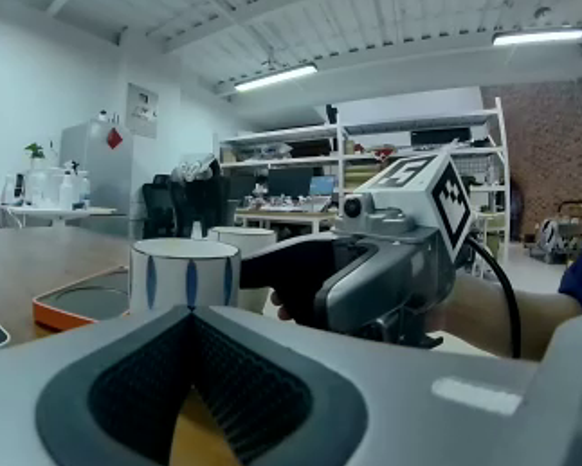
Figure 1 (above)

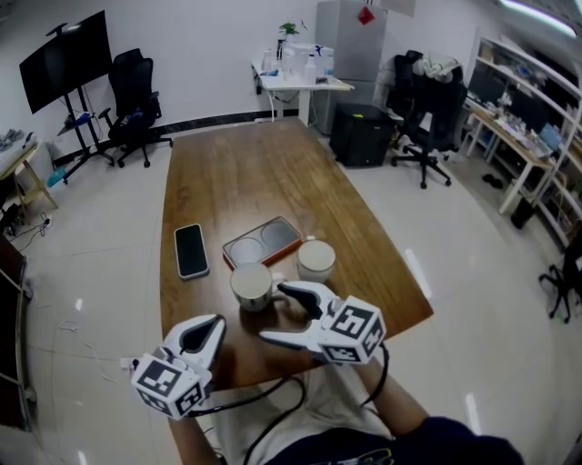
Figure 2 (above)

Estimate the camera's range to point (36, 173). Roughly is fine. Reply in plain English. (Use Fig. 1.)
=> Point (36, 173) lies at roughly 1.1 m from the camera.
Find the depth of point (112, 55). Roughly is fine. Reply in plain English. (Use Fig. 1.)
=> The z-distance from the camera to point (112, 55) is 2.2 m.
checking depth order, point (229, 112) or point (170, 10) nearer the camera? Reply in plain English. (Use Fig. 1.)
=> Comparing point (229, 112) and point (170, 10), the smaller distance from the camera belongs to point (170, 10).
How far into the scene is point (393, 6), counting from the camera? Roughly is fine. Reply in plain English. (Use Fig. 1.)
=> Relative to the camera, point (393, 6) sits at a depth of 2.5 m.
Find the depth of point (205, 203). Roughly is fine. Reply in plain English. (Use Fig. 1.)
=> Measured from the camera, point (205, 203) is 2.1 m away.
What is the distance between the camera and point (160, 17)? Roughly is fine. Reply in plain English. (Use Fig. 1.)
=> Point (160, 17) is at a depth of 2.2 m.
